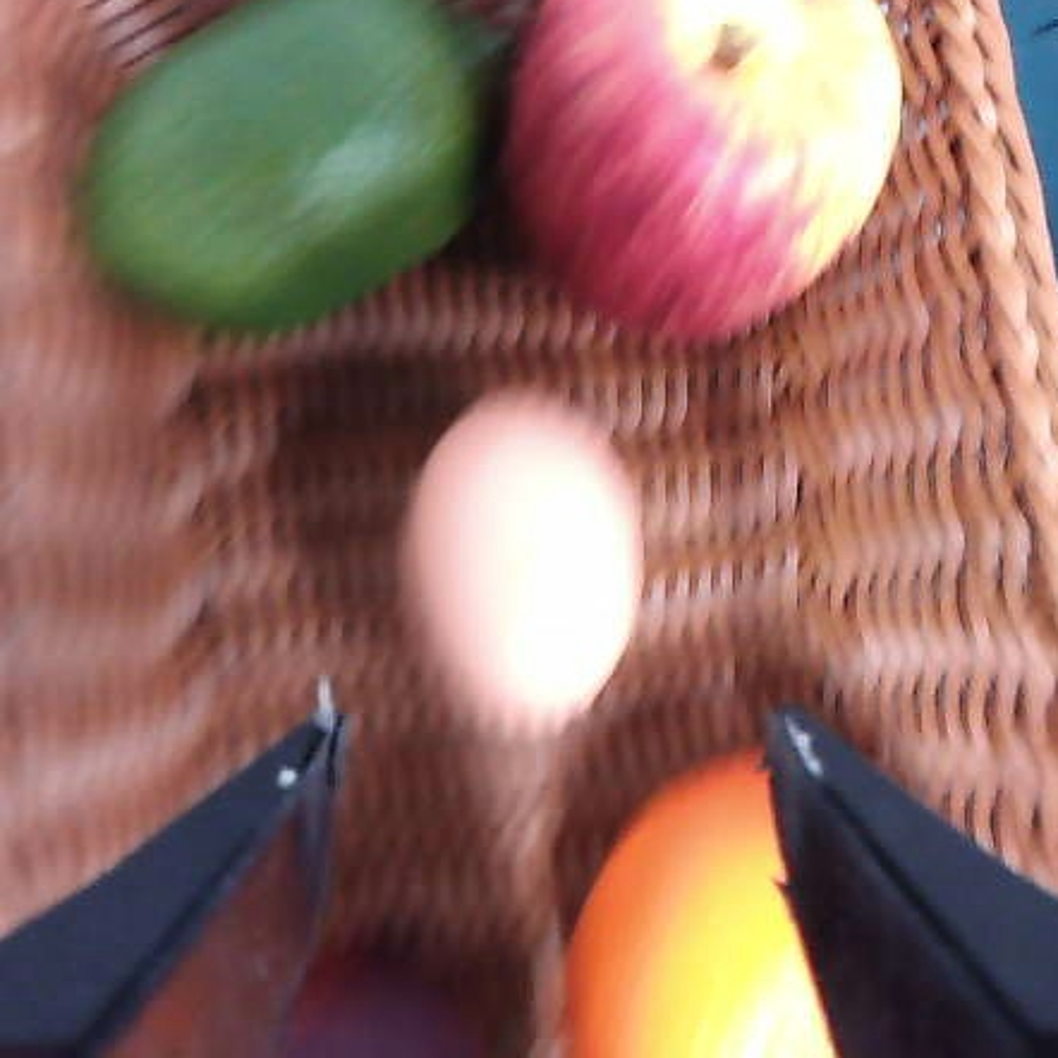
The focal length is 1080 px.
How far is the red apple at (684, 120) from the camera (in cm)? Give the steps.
Real span ≈ 6.7 cm
Endpoints: (513, 96), (892, 150)
Span in pixels = √((892 − 513)² + (150 − 96)²) = 383 px
Depth = focal length × real span ÷ span in pixels = 1080 × 6.7 ÷ 383 = 18.9 cm
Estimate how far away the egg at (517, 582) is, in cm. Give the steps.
Real span ≈ 6.1 cm
Endpoints: (491, 717), (554, 402)
Span in pixels = √((554 − 491)² + (717 − 402)²) = 321 px
Depth = focal length × real span ÷ span in pixels = 1080 × 6.1 ÷ 321 = 20.5 cm
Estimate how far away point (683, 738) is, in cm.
23.1
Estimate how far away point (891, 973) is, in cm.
9.2
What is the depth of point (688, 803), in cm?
19.2
